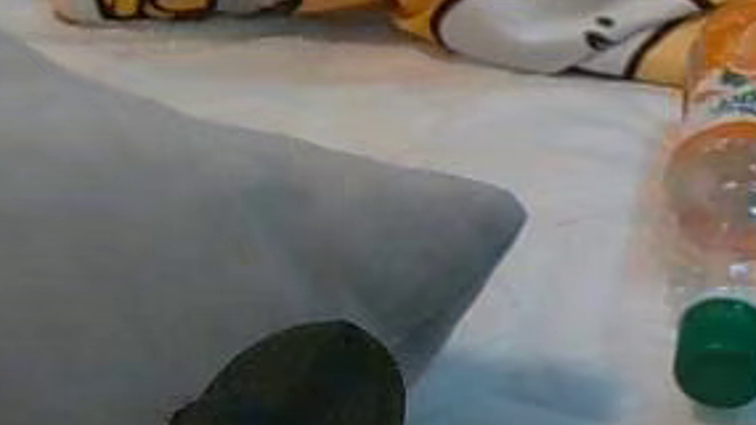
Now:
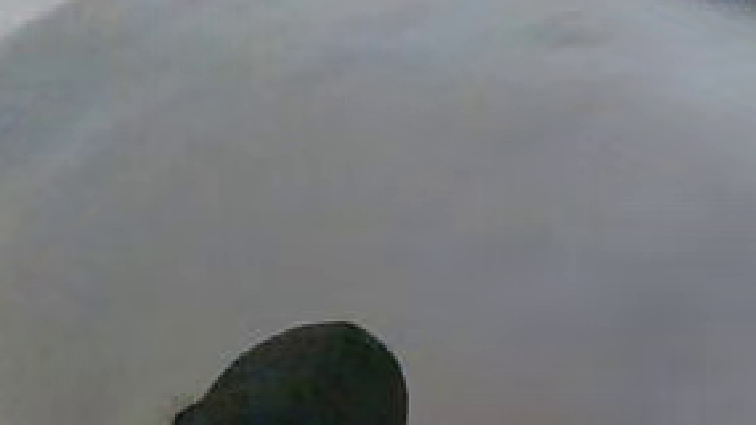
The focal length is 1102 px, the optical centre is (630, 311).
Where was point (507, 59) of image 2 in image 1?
out of view
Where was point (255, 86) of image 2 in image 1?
out of view
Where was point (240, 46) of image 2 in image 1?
out of view
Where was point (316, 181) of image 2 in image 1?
out of view
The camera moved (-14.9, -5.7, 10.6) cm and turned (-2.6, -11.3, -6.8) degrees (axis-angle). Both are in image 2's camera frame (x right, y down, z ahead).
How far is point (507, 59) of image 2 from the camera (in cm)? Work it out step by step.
In image 1: out of view, so can't triangulate
Estimated depth ≈ 20.8 cm
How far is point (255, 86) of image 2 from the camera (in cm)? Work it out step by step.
In image 1: out of view, so can't triangulate
Estimated depth ≈ 22.6 cm
